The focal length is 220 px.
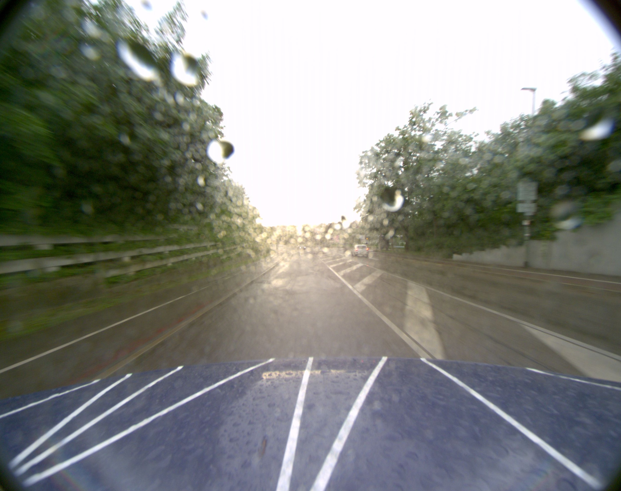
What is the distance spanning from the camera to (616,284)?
7188 millimetres

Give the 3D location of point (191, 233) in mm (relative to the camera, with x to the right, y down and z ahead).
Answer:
(-7487, -882, 13565)

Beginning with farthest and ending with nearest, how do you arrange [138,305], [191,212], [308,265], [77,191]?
[308,265] > [191,212] > [77,191] > [138,305]

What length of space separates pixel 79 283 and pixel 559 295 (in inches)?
555

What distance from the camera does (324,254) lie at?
36.3m

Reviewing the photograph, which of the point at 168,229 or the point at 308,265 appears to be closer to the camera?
the point at 168,229

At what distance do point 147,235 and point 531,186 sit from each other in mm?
17372

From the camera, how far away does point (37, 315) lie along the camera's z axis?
5.18 meters

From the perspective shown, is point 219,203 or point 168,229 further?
point 219,203

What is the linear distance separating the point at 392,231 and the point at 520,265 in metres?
31.0

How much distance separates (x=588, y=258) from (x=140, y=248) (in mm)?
17386

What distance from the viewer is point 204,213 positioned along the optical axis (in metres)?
16.5

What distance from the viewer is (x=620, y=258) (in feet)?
24.1

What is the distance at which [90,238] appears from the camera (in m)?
6.80

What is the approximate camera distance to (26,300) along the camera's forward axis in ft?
16.6

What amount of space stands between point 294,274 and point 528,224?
1176 cm

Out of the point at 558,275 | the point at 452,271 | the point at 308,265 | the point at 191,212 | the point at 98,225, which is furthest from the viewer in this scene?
the point at 308,265

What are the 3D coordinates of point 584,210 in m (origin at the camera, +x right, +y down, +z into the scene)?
(10.84, -1.50, 8.67)

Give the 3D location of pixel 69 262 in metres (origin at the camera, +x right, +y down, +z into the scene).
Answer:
(-6.84, 0.41, 6.16)

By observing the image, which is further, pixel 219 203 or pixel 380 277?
pixel 219 203

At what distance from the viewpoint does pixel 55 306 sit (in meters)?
5.56

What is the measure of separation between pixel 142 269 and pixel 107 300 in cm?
213

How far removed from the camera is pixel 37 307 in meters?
5.22
